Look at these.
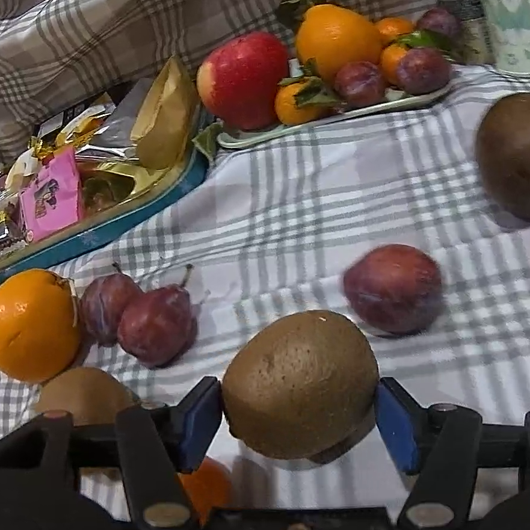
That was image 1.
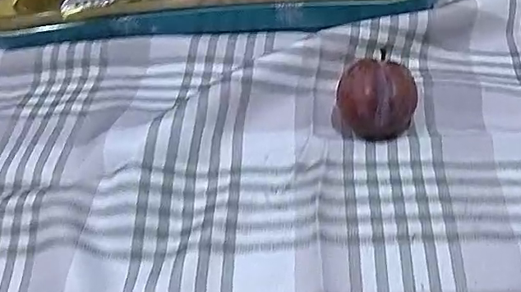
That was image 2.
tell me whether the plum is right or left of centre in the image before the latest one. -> right
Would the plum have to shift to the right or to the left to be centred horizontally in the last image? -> left
